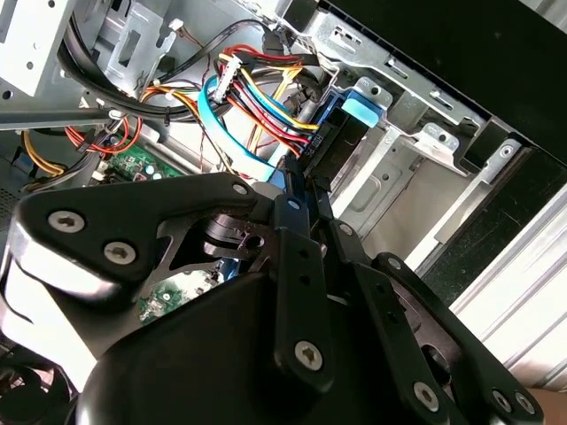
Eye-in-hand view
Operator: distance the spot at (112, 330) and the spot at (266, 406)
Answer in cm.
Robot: 3.3 cm.
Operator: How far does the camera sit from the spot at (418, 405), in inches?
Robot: 2.5 in.
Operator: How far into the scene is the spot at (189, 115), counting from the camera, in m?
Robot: 0.273 m.
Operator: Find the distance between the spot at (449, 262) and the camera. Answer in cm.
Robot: 15.5 cm.
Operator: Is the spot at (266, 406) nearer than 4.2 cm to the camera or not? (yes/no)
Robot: No.
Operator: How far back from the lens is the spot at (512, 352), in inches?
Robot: 13.9 in.
